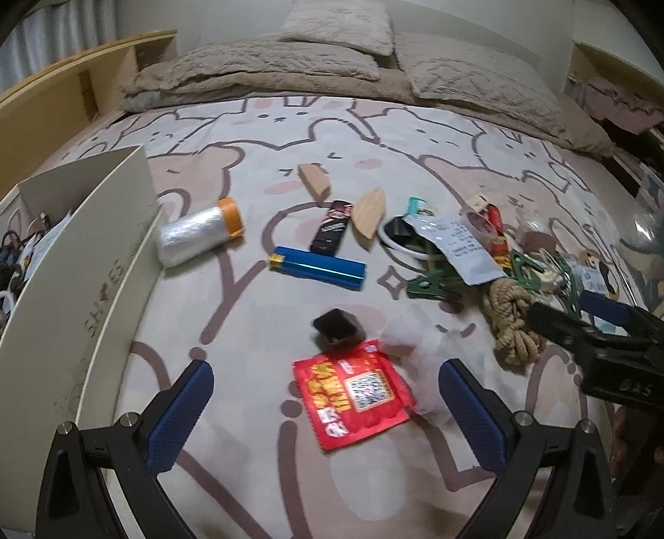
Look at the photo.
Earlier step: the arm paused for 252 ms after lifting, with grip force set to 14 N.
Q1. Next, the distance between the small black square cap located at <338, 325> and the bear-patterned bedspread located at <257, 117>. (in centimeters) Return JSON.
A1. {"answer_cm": 53.4}

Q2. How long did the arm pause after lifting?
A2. The arm paused for 252 ms.

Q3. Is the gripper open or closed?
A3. It is open.

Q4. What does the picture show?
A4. A robot gripper reaches over a bed with a cartoon-print cover, where a red packet, a blue lighter-like item, a roll of clear plastic, a rope bundle and other small things lie beside a white box.

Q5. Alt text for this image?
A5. Gripper above small items on a bed

